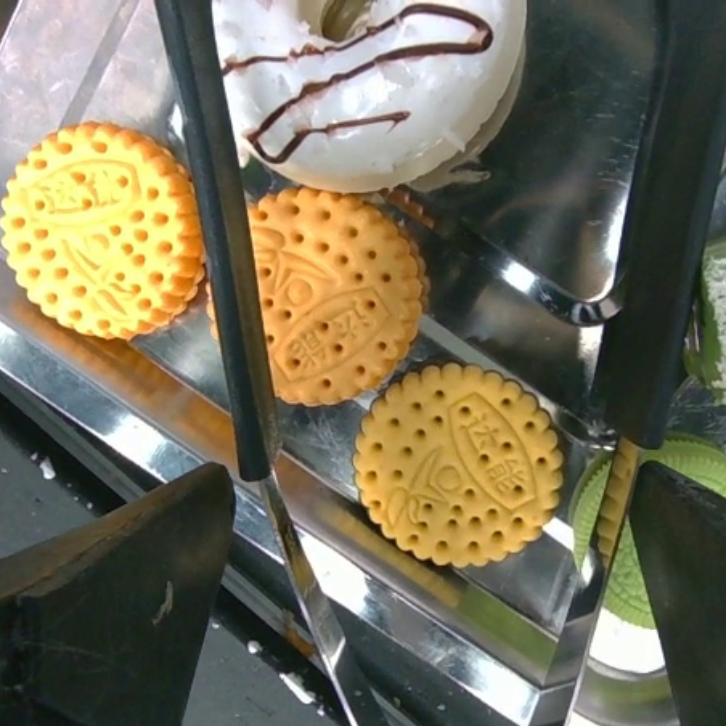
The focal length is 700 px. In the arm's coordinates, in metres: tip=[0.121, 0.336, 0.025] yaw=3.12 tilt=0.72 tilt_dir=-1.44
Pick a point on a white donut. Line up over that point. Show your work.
White donut: pixel (358, 111)
Going straight down, the gripper lands at: (437, 465)
Error right in the image: about -0.010 m
Error up in the image: about 0.073 m
Image right, in the arm's axes = (cos(yaw), sin(yaw)) = (cos(3.12), sin(3.12)) = (-1.000, 0.022)
Image up, in the arm's axes = (-sin(yaw), cos(yaw)) = (-0.022, -1.000)
Move = error right * image right + error up * image up = -0.010 * (-1.000, 0.022) + 0.073 * (-0.022, -1.000) = (0.008, -0.073) m
New position = tip + move = (0.121, 0.336) + (0.008, -0.073) = (0.129, 0.263) m
Length of the move = sqrt(0.008^2 + (-0.073)^2) = 0.073 m
Lined up already (within 0.02 m)? 0.073 >= 0.02, so no
